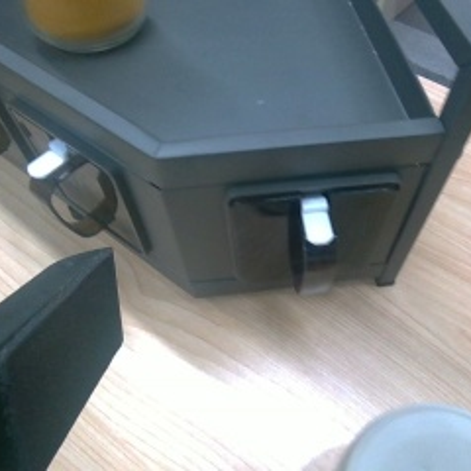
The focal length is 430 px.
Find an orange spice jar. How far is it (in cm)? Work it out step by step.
Location: (81, 24)
Endpoints: (34, 26), (140, 26)
Span in the image = 140 - 34 = 106 px
Actual span ≈ 5.1 cm
Distance from the camera = focal length * actual span / span in the image = 430 * 5.1 / 106 = 20.7 cm
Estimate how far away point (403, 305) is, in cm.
27.3
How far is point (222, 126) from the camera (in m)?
0.197
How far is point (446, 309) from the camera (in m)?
0.273
